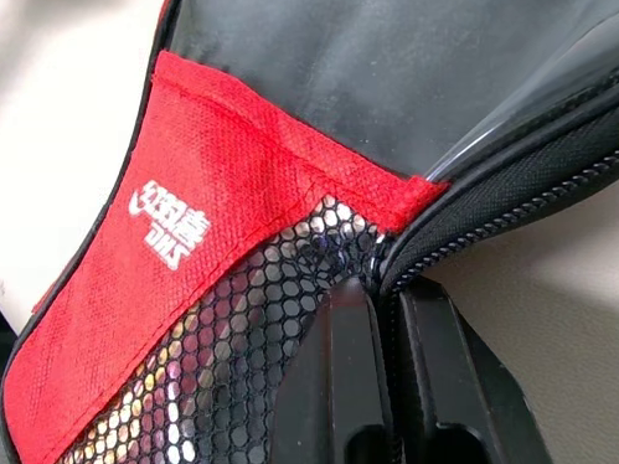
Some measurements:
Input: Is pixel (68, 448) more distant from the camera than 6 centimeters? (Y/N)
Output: Y
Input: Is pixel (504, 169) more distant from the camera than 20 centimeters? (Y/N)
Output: N
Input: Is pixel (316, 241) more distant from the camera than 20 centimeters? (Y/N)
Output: N
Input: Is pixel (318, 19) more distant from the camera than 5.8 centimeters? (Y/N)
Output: Y
